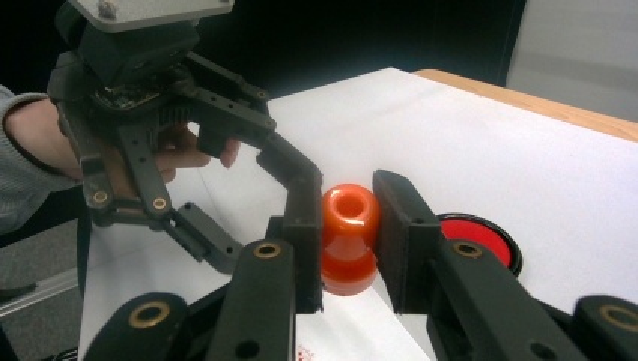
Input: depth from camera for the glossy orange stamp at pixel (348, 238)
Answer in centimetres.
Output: Approximately 8.2 cm
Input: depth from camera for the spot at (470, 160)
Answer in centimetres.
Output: Approximately 33.0 cm
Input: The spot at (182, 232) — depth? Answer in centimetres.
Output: Approximately 14.4 cm
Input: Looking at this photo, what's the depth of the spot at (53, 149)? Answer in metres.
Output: Approximately 0.179 m
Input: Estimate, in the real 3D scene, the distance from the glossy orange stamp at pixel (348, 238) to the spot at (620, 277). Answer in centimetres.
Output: Approximately 22.4 cm
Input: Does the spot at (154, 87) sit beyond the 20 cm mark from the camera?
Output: No
